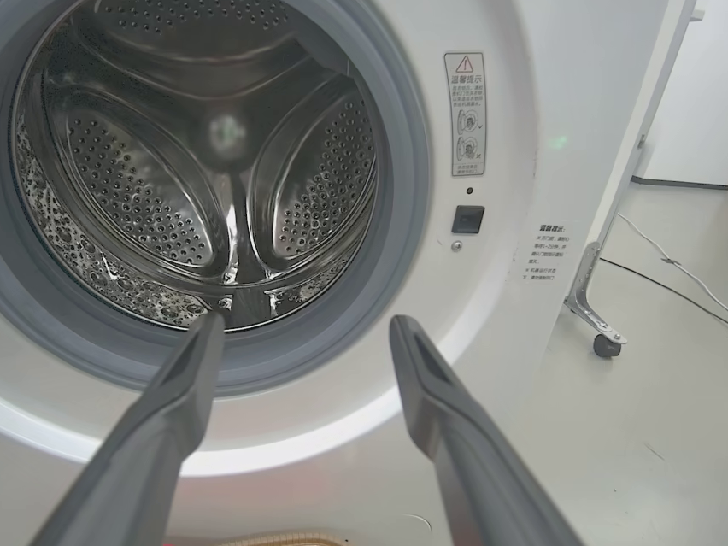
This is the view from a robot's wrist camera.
The camera depth at pixel <647, 321> is 51.3 inches.
The distance separating pixel <274, 265> and pixel <621, 419> is roughly 30.0 inches.
Pixel <621, 419> sits 34.8 inches from the camera.
Pixel <476, 120> is at a depth of 11.7 inches.
The 3D distance between pixel <610, 545> and pixel <647, 321> comes to 34.3 inches.
From where the picture was taken, pixel <668, 287> is about 61.1 inches away.
Pixel <610, 545> sits 24.2 inches from the camera.
Comparing pixel <274, 265> with pixel <568, 176>, the object at greater depth is pixel <274, 265>.
